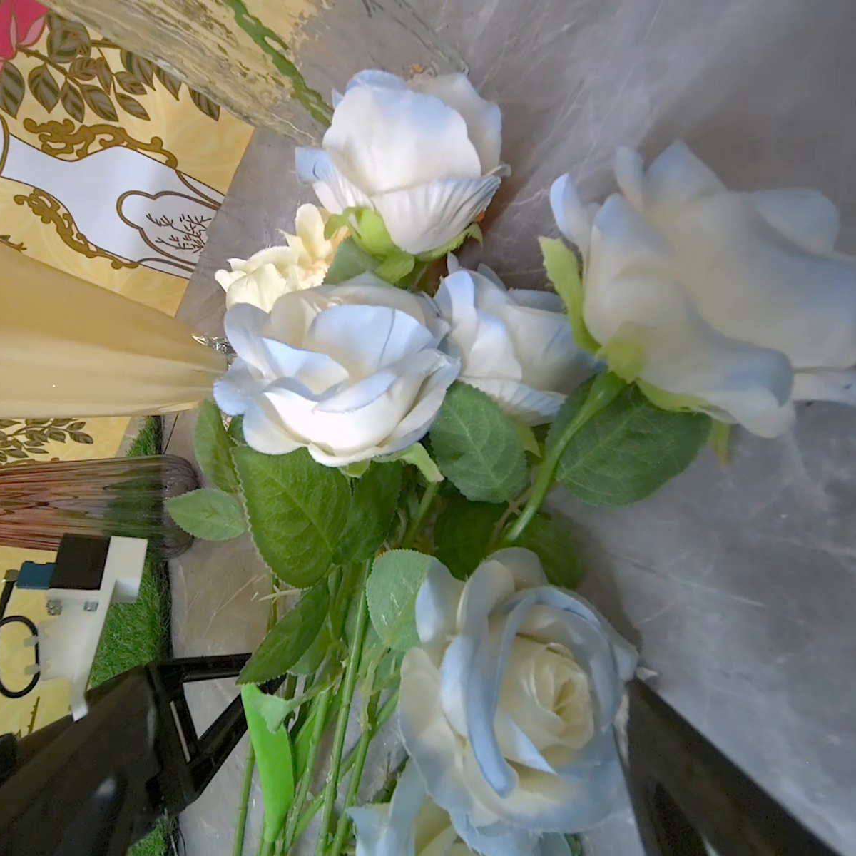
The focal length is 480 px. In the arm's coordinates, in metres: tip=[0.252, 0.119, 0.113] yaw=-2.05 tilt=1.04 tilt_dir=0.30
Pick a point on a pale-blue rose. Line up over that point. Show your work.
Pale-blue rose: at (520, 690)
Where the gripper would land: (604, 640)
Error right in the picture: about -0.014 m
Error up in the picture: about -0.013 m
Picture right, in the arm's axes = (cos(yaw), sin(yaw)) = (cos(-2.05), sin(-2.05)) = (-0.461, -0.887)
Picture up, in the arm's axes = (-sin(yaw), cos(yaw)) = (0.887, -0.461)
Move = error right * picture right + error up * picture up = -0.014 * (-0.461, -0.887) + (-0.013) * (0.887, -0.461) = (-0.005, 0.018) m
Goal = tip + move = (0.252, 0.119) + (-0.005, 0.018) = (0.247, 0.137) m
Length of the move = sqrt((-0.005)^2 + 0.018^2) = 0.019 m
Lined up to begin with (within 0.02 m)? 0.019 < 0.02, so yes
